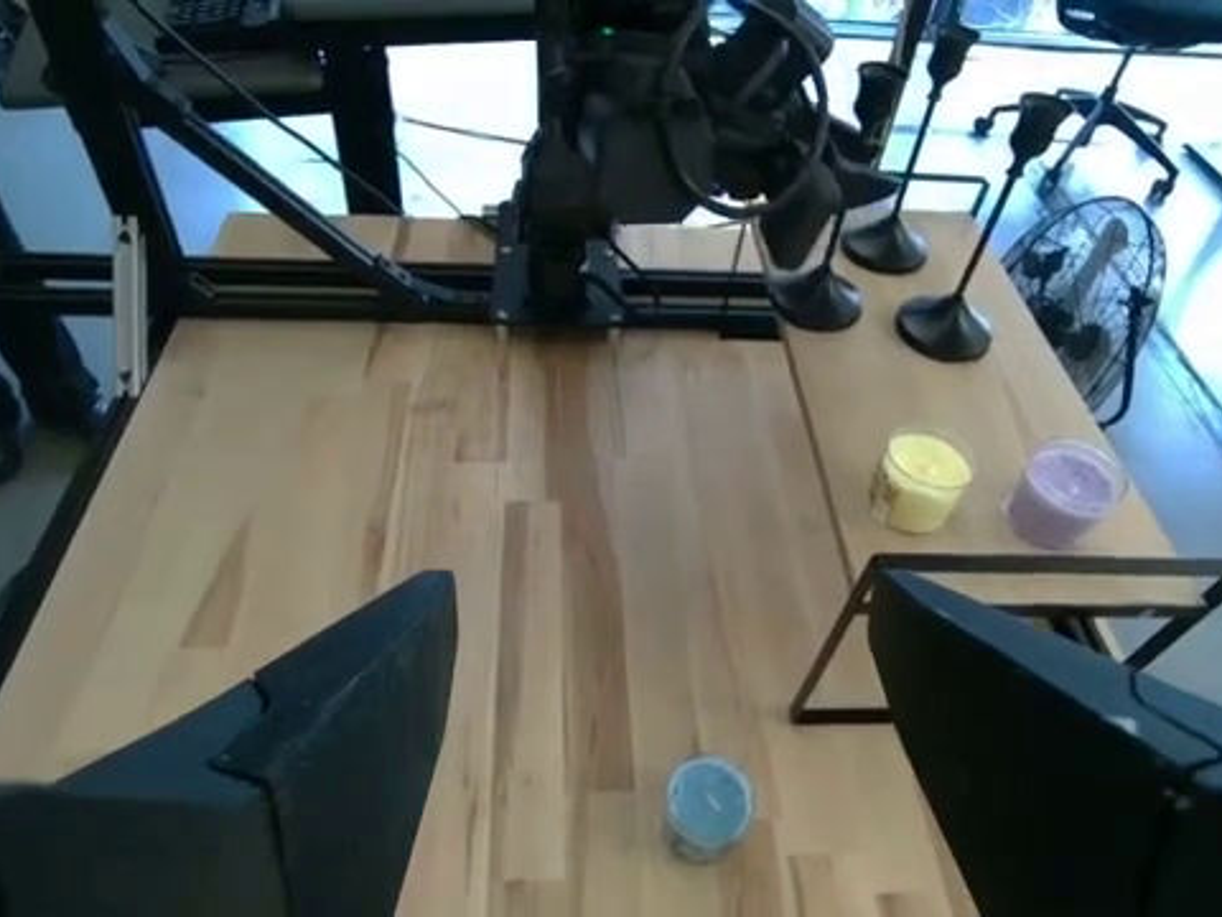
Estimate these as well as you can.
Input: Sweeping a sheet leftward across the whole view, which ends up covered last: the yellow jar candle or the blue candle jar? Format: JSON
Output: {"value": "the blue candle jar"}
Input: Which direction, right or left in the image, do you nudge the blue candle jar to move it nearer the yellow jar candle? Format: JSON
Output: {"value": "right"}
Input: Trimming the picture strip by strip from its top, does the yellow jar candle survive longer than the blue candle jar? Format: JSON
Output: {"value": "no"}
Input: Scrolling through this picture from its upper end, which of the yellow jar candle or the blue candle jar do you come across first? Format: JSON
Output: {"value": "the yellow jar candle"}
Input: Counting pixel columns from the left edge, does the candle stick holder at 945,332 come before the middle column? Format: JSON
Output: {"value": "no"}
